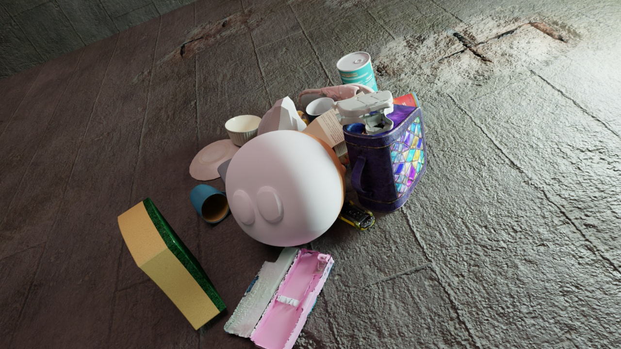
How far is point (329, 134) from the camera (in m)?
1.106
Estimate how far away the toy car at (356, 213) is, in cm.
102.2
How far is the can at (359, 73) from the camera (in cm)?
132.8
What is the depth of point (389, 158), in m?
0.954
